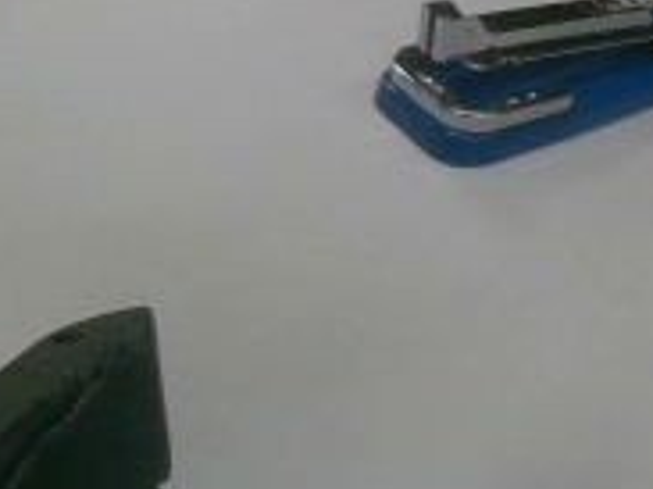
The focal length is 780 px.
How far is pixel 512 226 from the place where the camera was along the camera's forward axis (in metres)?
0.227

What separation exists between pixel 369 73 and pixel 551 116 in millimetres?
74

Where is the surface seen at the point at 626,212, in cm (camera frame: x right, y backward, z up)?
(9.3, -23.2, 1.0)

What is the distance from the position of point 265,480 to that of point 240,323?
4.6 cm

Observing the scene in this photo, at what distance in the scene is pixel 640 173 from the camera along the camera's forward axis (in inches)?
9.80

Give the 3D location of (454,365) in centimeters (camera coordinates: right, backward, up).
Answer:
(3.2, -18.6, -3.0)

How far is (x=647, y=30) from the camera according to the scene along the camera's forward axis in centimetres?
28.0

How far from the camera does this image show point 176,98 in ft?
0.916

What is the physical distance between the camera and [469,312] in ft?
0.653

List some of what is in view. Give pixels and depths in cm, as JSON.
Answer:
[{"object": "blue stapler", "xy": [597, 33], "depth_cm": 27.0}]

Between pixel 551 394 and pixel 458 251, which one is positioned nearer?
pixel 551 394

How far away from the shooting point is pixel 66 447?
0.073m

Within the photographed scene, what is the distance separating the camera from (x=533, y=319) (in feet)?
0.648

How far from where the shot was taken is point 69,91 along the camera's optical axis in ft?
0.924

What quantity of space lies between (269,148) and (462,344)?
101 millimetres

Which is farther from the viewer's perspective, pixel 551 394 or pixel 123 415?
pixel 551 394

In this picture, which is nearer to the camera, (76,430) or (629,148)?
(76,430)

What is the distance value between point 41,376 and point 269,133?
0.193 metres
